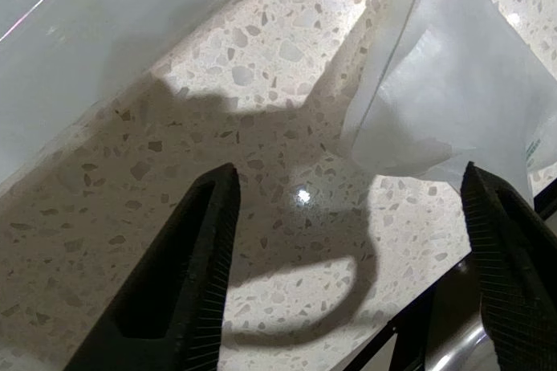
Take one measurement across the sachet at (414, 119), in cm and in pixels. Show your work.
Physical size: about 6.5 cm
Edge pixels: (357, 167), (517, 33)
Size in the image = sqrt((517 - 357)^2 + (167 - 33)^2) = 209 px
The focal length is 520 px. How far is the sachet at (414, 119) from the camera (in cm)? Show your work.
Depth = focal length * physical size / size in the image = 520 * 6.5 / 209 = 16.2 cm
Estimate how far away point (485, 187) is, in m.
0.122
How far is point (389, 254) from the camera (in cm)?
18.8
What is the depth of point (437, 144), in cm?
16.4
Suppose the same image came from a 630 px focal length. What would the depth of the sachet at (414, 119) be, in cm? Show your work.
Depth = focal length * physical size / size in the image = 630 * 6.5 / 209 = 19.6 cm
